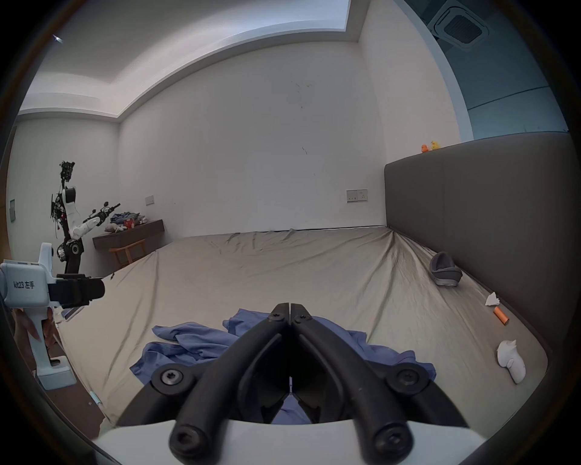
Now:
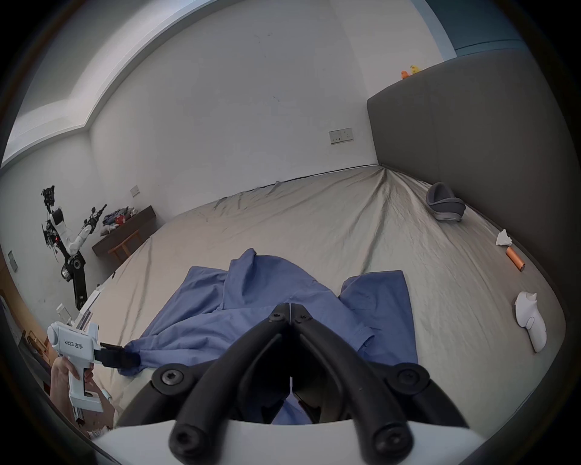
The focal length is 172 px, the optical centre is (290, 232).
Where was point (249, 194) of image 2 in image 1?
[263, 236]
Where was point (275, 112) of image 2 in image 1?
[301, 163]
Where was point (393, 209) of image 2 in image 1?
[400, 273]
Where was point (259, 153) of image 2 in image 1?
[279, 199]
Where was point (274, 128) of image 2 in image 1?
[297, 178]
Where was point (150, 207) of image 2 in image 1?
[161, 221]
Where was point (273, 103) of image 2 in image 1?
[301, 154]
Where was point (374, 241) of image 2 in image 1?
[383, 301]
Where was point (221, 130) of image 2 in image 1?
[248, 168]
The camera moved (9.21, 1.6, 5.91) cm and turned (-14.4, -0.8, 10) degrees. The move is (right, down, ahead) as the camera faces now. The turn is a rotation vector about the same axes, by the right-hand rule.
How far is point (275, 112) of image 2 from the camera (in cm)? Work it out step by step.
Match in image 1: (301, 163)
Lens distortion: too large to triangulate
Depth by eye: about 106.4 cm
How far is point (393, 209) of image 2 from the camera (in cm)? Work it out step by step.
Match in image 1: (400, 273)
Lens distortion: too large to triangulate
Depth by eye: about 51.3 cm
